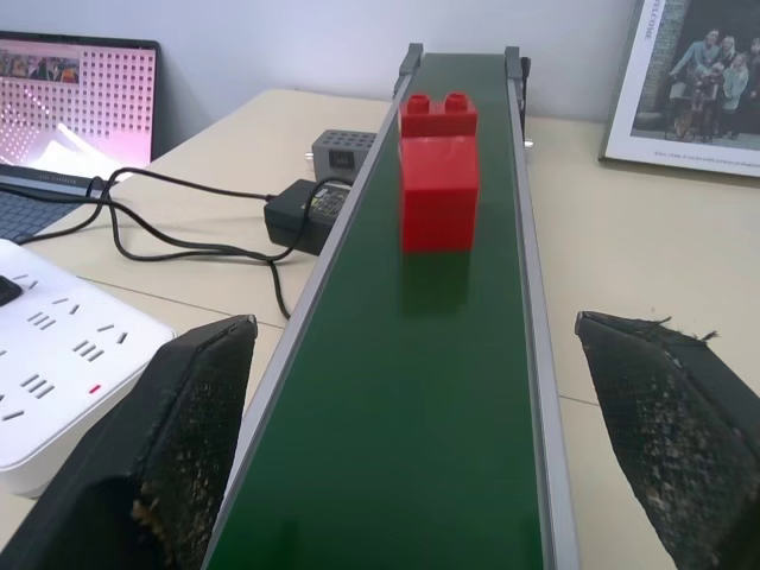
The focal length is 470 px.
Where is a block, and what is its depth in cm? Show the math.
Location: (439, 173)
Edge pixels: (438, 102), (440, 252)
Apparent span = √((440 − 438)² + (252 − 102)²) = 150 px
True span ≈ 6.4 cm
Distance from the camera = focal length × true span ÷ apparent span = 470 × 6.4 ÷ 150 = 20.1 cm
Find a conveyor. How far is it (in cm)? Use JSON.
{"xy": [404, 404], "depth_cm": 15.0}
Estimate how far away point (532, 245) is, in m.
0.217
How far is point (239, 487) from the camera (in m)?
0.131
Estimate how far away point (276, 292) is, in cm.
31.9
